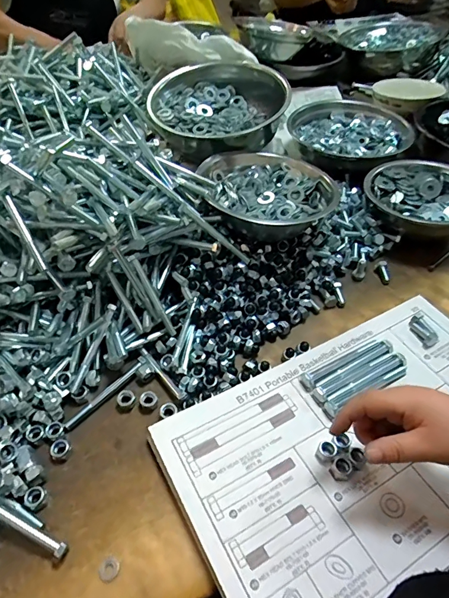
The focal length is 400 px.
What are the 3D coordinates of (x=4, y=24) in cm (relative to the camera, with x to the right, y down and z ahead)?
(-52.5, -65.5, 95.4)

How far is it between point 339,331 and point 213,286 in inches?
6.68

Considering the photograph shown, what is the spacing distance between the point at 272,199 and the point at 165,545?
0.41 m

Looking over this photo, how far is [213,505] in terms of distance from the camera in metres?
0.35

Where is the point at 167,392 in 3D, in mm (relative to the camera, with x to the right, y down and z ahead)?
(-62, 103, 440)

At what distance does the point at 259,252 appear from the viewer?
0.53m

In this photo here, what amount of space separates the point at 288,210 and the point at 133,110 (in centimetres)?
34.1

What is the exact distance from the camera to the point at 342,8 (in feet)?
3.88

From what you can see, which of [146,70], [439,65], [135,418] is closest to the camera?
[135,418]

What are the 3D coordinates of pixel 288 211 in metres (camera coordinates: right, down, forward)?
(0.085, -0.117, 0.535)

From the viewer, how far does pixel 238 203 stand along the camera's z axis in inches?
20.36

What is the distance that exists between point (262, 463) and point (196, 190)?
31.7 centimetres

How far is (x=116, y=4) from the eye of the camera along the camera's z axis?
1150mm

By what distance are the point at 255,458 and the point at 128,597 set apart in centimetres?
15.0

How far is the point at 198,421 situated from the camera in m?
0.41

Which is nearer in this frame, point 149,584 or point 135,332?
point 149,584

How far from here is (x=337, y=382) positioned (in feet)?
1.42

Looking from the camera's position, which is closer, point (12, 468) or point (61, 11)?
point (12, 468)

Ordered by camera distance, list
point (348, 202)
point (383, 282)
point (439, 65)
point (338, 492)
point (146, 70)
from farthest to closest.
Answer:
point (439, 65)
point (146, 70)
point (348, 202)
point (383, 282)
point (338, 492)

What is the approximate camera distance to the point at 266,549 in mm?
330

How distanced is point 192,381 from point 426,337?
0.28 meters

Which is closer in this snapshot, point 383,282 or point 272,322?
point 272,322

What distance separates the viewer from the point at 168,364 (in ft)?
1.48
